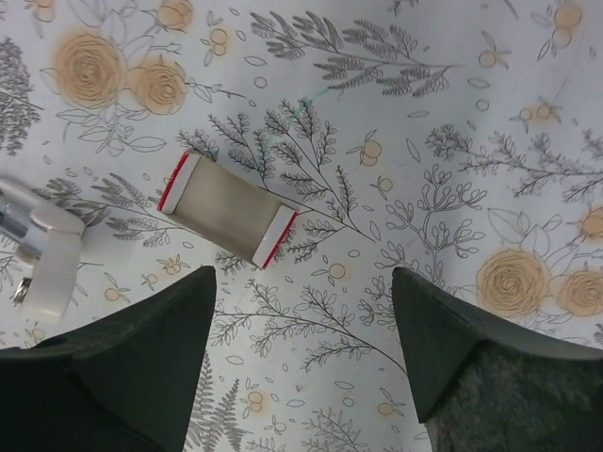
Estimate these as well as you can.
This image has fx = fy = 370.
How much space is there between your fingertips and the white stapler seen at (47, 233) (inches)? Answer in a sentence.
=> From the fingertips, the distance to the white stapler seen at (47, 233) comes to 6 inches.
